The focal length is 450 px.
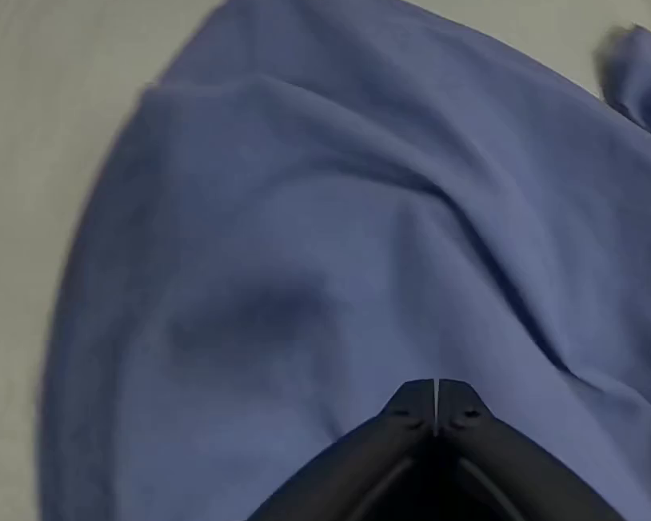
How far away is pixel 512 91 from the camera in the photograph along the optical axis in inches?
8.07

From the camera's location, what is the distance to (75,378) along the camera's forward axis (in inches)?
6.34

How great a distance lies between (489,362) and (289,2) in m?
0.189

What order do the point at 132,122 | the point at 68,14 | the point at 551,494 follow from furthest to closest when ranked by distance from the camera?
the point at 68,14 > the point at 132,122 > the point at 551,494

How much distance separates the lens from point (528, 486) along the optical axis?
0.062 metres

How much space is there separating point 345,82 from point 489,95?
3.07 inches

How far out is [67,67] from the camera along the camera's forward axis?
8.68 inches

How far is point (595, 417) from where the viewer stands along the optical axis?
16.4 cm

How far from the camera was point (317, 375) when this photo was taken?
0.165 metres

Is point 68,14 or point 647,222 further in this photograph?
point 68,14

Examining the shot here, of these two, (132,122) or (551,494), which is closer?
(551,494)

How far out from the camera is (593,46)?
24.7 centimetres

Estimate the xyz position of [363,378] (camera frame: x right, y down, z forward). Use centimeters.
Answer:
(1.2, 4.3, 16.3)

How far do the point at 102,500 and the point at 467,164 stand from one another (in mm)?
196

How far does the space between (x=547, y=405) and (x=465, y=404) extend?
0.298 feet

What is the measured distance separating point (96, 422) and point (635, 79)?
1.104 ft

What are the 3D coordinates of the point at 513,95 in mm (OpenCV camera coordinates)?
(93, -83, 204)

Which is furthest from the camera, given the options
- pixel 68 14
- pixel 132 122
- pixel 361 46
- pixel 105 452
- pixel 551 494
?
pixel 68 14

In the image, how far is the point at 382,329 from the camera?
0.550ft

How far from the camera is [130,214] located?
0.191 m

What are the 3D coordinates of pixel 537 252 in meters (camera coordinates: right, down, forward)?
(0.088, -0.002, 0.177)

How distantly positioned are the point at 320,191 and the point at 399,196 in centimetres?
3.1

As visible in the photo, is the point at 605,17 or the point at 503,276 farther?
the point at 605,17
